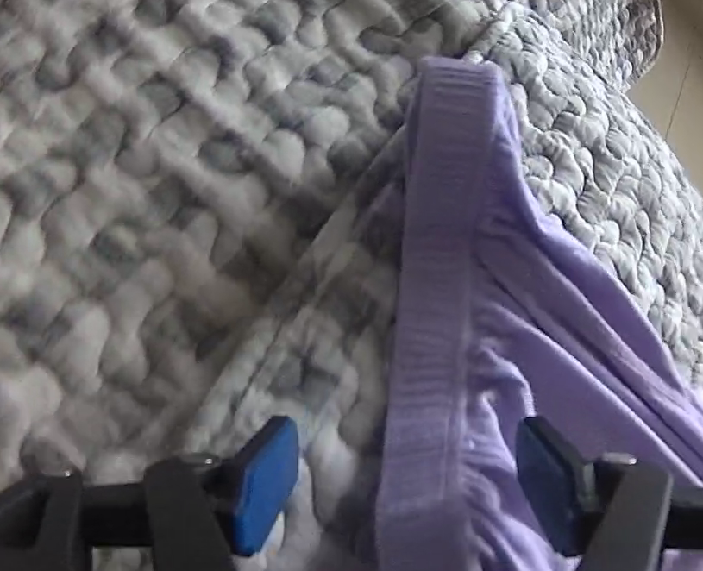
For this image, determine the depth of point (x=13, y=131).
Approximately 177 millimeters
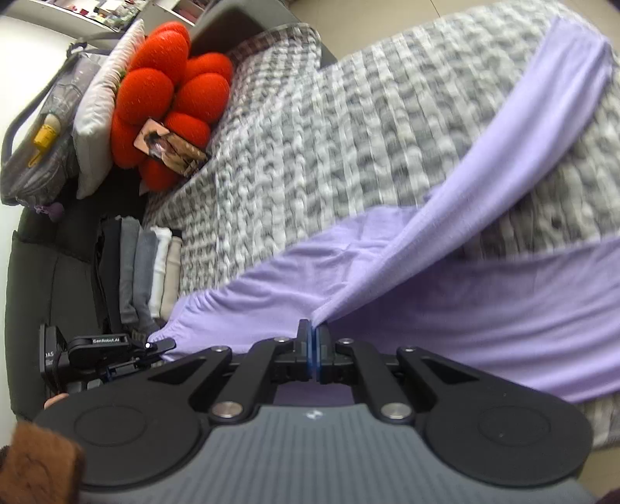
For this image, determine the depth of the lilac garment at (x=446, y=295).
Approximately 197 millimeters
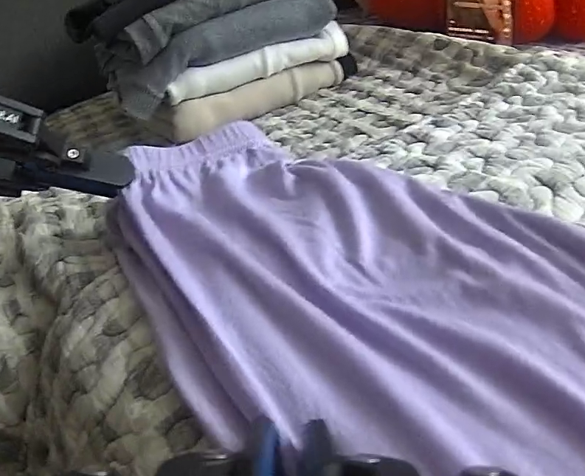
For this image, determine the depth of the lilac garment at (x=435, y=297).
Approximately 184 millimeters
